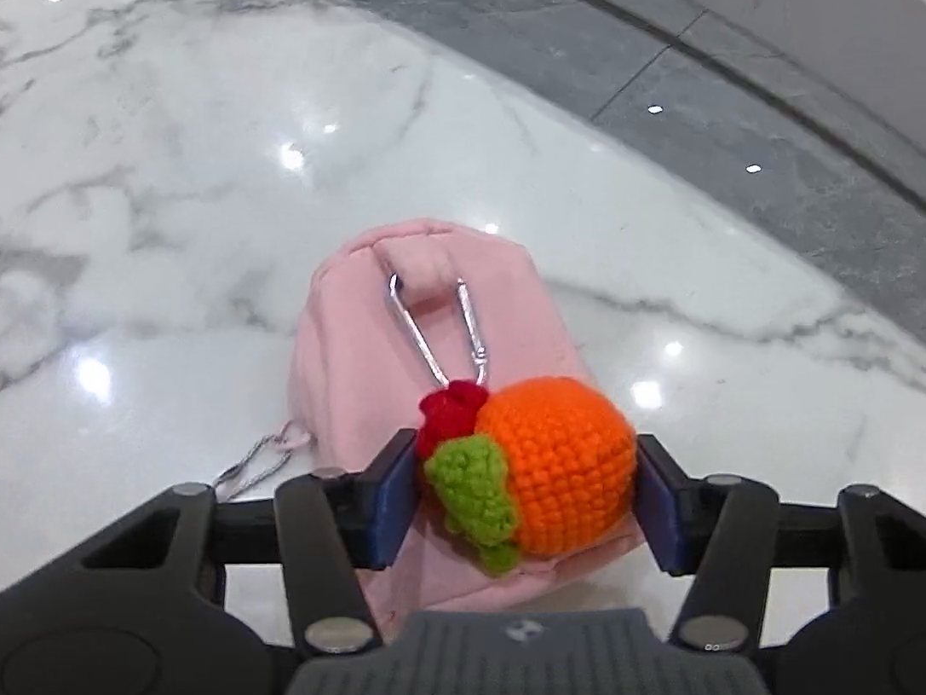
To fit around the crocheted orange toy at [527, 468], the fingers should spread 1.5 inches.
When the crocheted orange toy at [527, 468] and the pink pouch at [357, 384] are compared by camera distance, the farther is the pink pouch.
